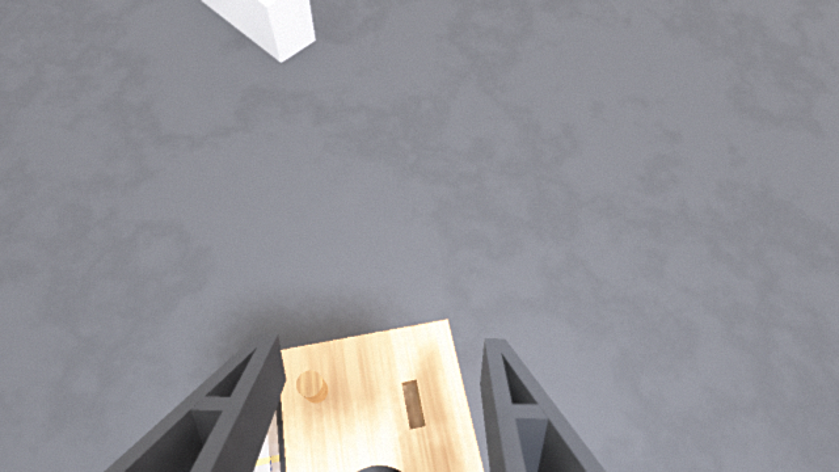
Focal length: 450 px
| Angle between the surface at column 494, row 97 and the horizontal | 0 degrees |
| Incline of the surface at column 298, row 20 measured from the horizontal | 90 degrees |
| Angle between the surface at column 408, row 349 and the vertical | 90 degrees |
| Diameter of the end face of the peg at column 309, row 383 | 8 mm |
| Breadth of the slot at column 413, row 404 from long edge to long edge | 5 mm |
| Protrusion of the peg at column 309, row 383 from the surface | 17 mm |
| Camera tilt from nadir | 26 degrees |
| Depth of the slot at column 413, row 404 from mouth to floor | 9 mm |
